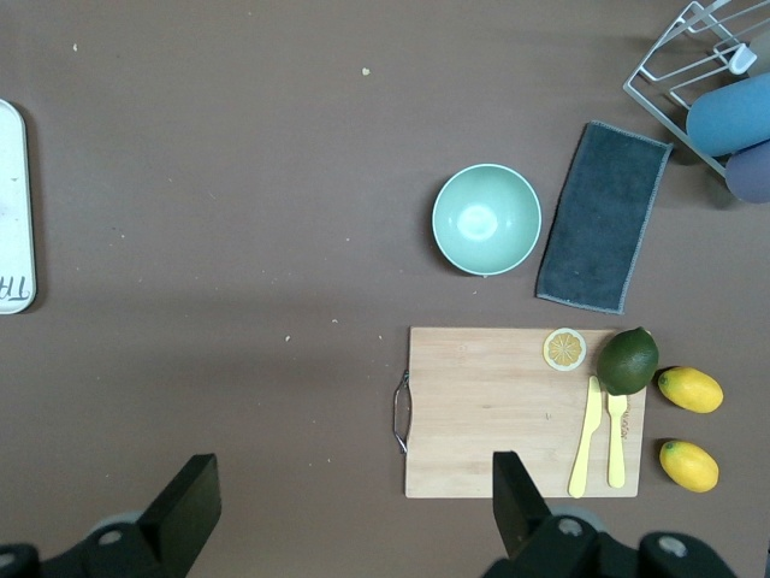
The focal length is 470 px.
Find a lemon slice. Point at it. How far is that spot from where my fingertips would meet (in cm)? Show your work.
Where the fingertips would meet: at (357, 460), depth ≈ 16.4 cm
Lemon slice: at (566, 348), depth ≈ 62.2 cm
Ahead = object depth - fingertip depth = 62.2 - 16.4 = 45.8 cm
Right of the fingertips ≈ 25.0 cm
Down from the fingertips ≈ 1.8 cm
Total distance = √(ahead² + right² + down²) = √(45.8² + 25.0² + 1.8²) = 52.2 cm
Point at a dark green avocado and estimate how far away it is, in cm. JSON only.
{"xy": [629, 361], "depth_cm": 56.5}
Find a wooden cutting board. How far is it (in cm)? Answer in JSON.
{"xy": [522, 413], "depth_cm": 62.9}
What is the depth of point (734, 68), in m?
0.50
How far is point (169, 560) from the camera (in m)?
0.12
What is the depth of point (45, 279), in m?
0.59
